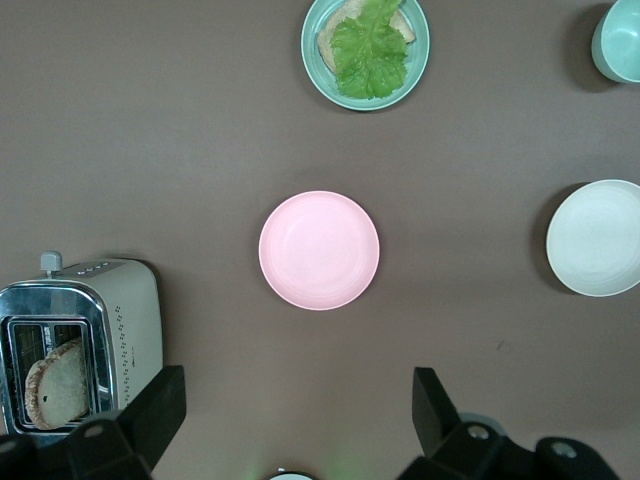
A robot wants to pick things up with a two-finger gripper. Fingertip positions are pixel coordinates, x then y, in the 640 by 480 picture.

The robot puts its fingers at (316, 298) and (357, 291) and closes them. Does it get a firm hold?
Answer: No

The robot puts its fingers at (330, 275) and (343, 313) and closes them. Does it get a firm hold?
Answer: Yes

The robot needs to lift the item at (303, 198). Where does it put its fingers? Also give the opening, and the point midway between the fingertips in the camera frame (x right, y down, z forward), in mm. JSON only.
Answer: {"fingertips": [[350, 246], [380, 244]], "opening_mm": 50, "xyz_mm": [73, 2, 663]}

